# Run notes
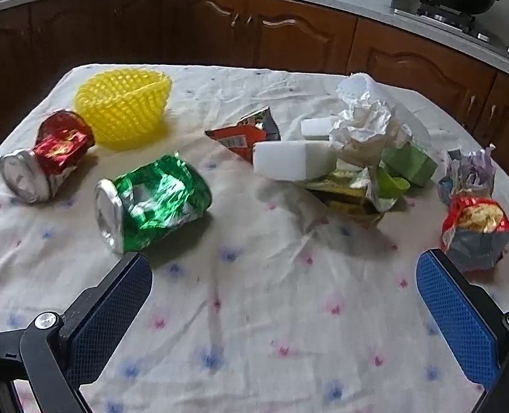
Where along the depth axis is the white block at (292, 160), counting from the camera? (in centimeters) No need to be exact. Approximately 25 centimetres
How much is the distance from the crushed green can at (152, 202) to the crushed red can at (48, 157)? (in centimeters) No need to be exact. Approximately 10 centimetres
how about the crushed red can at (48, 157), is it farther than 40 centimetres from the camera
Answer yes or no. No
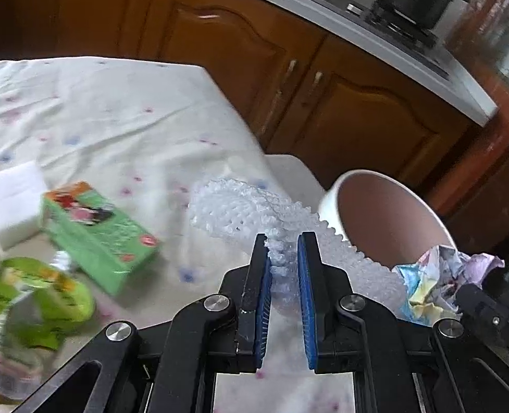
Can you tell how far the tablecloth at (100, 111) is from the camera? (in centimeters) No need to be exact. Approximately 33 centimetres
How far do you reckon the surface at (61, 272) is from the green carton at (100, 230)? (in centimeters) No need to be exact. Approximately 5 centimetres
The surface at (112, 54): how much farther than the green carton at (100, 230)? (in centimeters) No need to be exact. Approximately 63 centimetres
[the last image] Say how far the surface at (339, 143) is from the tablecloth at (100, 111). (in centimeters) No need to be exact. Approximately 67 centimetres
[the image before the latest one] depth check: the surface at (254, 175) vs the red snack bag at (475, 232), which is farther The surface at (254, 175)
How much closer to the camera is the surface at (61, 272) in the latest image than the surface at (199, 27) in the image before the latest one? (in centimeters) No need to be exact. 105 centimetres
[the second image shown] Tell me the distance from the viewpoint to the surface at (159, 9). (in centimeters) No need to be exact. Approximately 71 centimetres
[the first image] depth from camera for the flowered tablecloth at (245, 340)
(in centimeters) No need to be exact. Approximately 19 centimetres
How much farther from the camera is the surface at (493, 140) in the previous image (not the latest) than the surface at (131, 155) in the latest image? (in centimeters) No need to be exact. 44 centimetres
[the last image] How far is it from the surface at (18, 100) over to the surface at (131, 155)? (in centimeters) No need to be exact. Approximately 16 centimetres
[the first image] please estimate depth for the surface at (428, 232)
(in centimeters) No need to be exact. Approximately 27 centimetres
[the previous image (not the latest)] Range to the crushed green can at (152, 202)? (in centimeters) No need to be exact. Approximately 23 centimetres
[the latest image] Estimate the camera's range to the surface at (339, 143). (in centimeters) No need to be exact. Approximately 85 centimetres
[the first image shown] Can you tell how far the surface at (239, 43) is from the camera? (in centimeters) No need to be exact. Approximately 117 centimetres
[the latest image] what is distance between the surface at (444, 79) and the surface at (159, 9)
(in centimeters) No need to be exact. Approximately 78 centimetres
